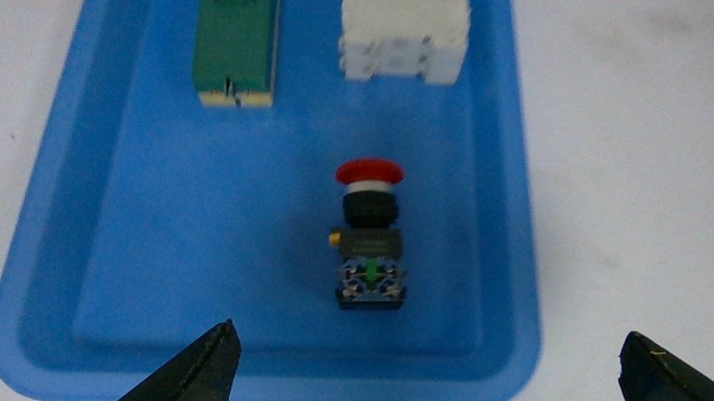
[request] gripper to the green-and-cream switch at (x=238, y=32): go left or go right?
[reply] left
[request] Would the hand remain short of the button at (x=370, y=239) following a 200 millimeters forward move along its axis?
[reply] no
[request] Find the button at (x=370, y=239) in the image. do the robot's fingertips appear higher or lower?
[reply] lower
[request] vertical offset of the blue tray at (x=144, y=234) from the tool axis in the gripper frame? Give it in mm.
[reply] down by 68 millimeters
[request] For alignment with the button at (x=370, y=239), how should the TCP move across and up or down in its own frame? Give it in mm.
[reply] left by 13 millimeters, down by 55 millimeters
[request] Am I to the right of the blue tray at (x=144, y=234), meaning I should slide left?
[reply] yes
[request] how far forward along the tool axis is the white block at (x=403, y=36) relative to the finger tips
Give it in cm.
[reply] roughly 22.1 centimeters
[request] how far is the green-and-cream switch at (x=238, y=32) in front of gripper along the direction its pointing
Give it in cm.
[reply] roughly 22.3 centimeters
